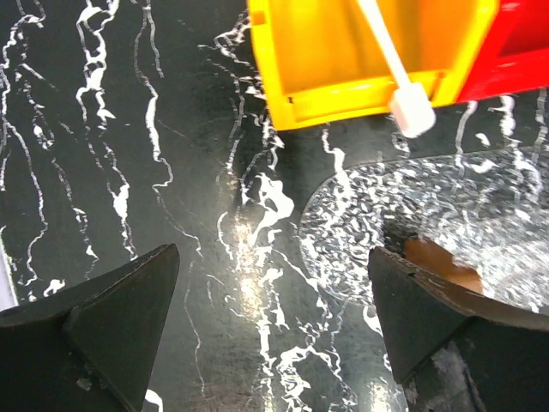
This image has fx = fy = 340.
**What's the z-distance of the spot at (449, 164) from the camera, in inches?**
10.0 inches

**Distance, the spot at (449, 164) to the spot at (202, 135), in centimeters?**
19.1 centimeters

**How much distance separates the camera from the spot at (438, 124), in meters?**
0.249 meters

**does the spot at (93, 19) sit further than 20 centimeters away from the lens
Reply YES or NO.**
YES

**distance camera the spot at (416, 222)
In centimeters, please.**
26.4 centimeters

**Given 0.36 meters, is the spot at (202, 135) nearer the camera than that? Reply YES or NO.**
YES

